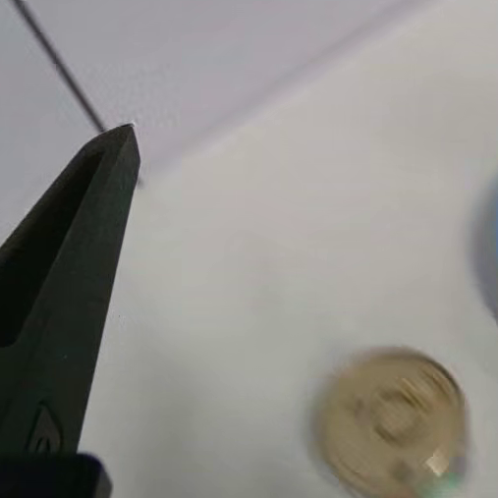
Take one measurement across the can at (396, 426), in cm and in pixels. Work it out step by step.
Real size ≈ 6.5 cm
Edge pixels: (315, 426), (466, 426)
Size in the image = 466 − 315 = 151 px
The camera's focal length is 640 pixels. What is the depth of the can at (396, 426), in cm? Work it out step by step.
Depth = focal length × real size ÷ size in the image = 640 × 6.5 ÷ 151 = 27.5 cm
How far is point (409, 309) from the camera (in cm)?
35.2
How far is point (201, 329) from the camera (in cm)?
38.6
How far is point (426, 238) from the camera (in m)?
0.386
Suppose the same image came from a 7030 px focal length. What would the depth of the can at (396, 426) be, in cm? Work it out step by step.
Depth = focal length × real size ÷ size in the image = 7030 × 6.5 ÷ 151 = 302.6 cm
